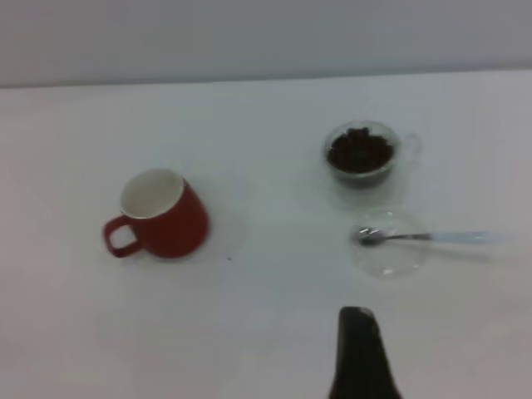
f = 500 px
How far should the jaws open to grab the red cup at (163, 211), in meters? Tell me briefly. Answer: Edge to edge, the red cup at (163, 211) spans 0.104 m.
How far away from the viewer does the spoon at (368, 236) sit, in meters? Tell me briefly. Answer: Measured from the camera, the spoon at (368, 236) is 0.577 m away.
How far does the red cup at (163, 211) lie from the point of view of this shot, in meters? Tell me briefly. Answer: In camera coordinates, the red cup at (163, 211) has a depth of 0.555 m.
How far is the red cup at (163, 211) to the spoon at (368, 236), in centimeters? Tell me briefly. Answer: The distance from the red cup at (163, 211) to the spoon at (368, 236) is 23.3 cm.
